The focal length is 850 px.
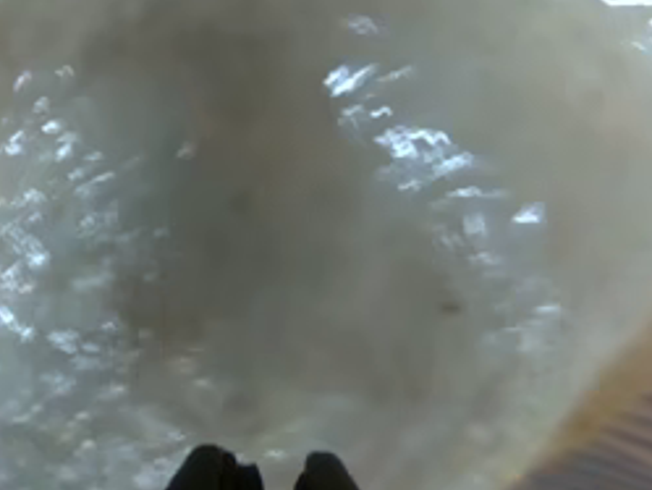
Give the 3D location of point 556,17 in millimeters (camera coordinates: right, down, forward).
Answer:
(38, -38, 142)

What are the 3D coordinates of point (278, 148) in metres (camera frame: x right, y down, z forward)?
(-0.008, -0.017, 0.147)

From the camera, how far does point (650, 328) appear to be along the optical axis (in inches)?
5.87

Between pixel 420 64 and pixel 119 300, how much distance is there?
67mm

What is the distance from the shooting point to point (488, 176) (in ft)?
0.48

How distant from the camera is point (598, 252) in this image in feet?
0.48

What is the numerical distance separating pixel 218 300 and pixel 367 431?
0.114 feet

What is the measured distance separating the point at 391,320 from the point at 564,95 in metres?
0.05

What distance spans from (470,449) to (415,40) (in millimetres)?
71

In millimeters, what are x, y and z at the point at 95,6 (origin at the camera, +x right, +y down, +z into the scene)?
(-40, -42, 144)

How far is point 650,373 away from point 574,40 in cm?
5.8

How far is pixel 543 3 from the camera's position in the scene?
14.2 centimetres

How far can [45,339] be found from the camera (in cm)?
15.1

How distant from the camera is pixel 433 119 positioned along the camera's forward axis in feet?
0.48

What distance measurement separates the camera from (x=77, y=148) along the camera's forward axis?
0.484ft

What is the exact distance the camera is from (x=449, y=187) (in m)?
0.15

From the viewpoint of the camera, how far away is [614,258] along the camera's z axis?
147 mm
